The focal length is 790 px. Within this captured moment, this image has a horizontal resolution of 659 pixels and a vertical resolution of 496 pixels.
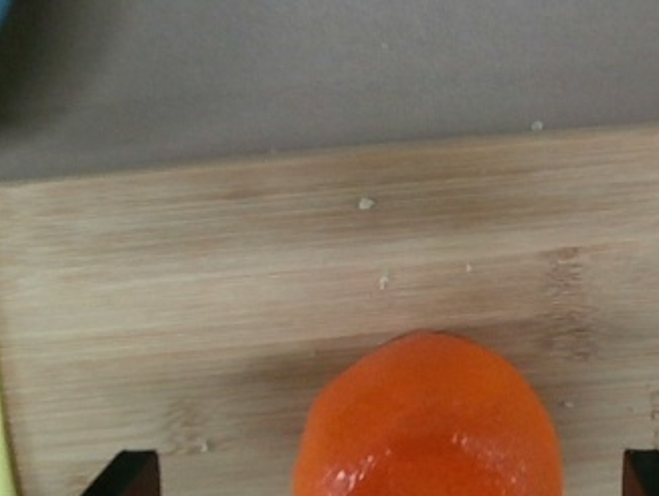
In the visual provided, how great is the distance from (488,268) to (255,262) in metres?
0.071

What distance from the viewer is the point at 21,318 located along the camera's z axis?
257mm

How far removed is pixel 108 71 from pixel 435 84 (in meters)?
0.101

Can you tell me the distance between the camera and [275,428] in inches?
10.17

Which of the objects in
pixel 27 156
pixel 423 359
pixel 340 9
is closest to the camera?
pixel 423 359

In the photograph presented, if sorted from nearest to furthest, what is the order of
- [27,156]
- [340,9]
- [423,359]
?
1. [423,359]
2. [340,9]
3. [27,156]

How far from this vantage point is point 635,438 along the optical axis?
0.810 feet

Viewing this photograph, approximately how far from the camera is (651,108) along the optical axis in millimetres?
235

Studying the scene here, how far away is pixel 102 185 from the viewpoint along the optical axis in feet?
0.804

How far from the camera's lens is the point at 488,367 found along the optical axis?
0.216 meters

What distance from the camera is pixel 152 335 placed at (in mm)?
255

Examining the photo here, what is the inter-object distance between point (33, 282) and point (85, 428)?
0.049 meters

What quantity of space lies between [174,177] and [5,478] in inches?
4.33

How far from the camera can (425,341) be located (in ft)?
0.743

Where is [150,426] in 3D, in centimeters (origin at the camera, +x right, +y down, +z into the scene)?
(-5.5, 5.5, 26.2)

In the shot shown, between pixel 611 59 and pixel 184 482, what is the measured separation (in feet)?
0.625

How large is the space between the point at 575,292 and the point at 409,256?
53 millimetres

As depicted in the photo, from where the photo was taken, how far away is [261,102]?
247 millimetres

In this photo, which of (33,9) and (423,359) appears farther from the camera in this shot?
(33,9)

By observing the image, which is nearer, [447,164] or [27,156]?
[447,164]

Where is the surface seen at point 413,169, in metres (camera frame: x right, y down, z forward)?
(0.025, -0.024, 0.233)

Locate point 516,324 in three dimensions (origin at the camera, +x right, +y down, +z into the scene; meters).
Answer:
(0.058, 0.024, 0.241)
